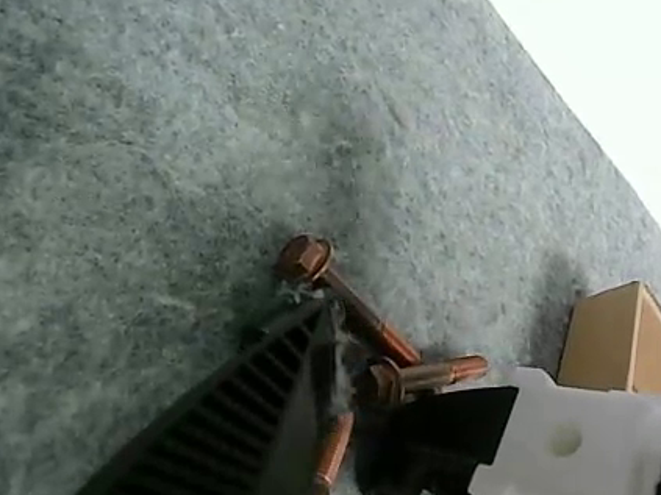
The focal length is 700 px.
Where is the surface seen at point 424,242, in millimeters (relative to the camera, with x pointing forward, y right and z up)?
(308, 41, 2)

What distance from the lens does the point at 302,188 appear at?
0.853ft

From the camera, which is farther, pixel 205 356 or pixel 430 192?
pixel 430 192

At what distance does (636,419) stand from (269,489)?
0.370ft

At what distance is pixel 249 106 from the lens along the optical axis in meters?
0.253

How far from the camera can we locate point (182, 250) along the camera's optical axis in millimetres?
212

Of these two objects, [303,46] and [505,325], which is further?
[505,325]

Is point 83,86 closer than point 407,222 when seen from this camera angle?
Yes

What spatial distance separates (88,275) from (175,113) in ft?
0.215

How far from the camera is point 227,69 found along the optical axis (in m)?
0.251

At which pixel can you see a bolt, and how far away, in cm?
[349, 303], 24.4 cm

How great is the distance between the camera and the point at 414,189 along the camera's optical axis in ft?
1.040

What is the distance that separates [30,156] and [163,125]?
46mm

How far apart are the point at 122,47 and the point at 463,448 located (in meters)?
0.159

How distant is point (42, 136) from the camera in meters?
0.190

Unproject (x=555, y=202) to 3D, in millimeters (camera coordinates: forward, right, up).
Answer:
(428, 138, 28)

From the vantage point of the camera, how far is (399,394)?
24.2 cm

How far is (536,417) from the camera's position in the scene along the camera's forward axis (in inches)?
7.58
